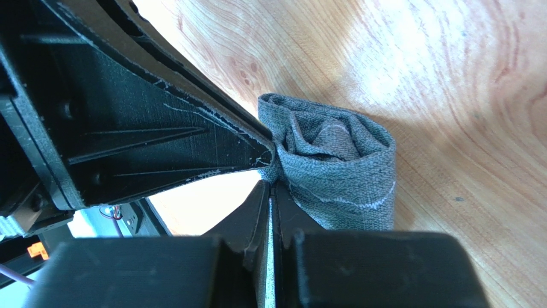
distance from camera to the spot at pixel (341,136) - 12.0 cm
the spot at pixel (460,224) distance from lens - 11.4 cm
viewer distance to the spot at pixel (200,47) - 19.4 cm
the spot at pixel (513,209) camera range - 10.0 cm
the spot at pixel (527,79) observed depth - 8.7 cm
